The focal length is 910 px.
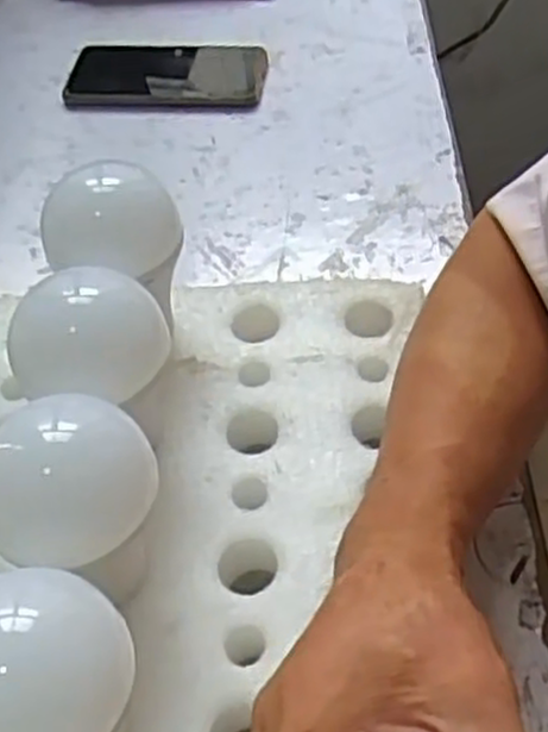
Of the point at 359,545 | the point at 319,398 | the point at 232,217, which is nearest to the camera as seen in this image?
the point at 359,545

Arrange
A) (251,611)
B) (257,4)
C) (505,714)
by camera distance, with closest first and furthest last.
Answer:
1. (505,714)
2. (251,611)
3. (257,4)

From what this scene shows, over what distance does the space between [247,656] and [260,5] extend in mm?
632

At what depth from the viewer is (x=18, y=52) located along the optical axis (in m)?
0.803

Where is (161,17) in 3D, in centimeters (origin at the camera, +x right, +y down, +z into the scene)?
(-10.1, -31.4, 81.0)

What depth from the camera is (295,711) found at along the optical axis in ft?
0.949

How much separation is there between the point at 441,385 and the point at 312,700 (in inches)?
6.04

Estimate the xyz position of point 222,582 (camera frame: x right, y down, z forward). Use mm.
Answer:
(-21, 93, 404)

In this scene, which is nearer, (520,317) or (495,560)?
(520,317)

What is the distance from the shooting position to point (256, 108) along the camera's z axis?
73.2 centimetres

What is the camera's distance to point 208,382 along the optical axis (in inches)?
18.51

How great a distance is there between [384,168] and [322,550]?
0.360 metres

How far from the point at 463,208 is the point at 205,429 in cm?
29.3

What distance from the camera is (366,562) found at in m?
0.338

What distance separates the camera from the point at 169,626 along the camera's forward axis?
1.283 feet

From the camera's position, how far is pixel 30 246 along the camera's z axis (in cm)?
65.3

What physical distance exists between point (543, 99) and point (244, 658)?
3.719 ft

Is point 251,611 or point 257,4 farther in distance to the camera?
point 257,4

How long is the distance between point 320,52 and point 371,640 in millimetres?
594

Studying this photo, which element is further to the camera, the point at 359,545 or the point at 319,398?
the point at 319,398

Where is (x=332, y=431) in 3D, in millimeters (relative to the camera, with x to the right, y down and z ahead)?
(29, 31, 448)

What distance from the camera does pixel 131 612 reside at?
15.57 inches

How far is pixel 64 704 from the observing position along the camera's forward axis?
291 millimetres
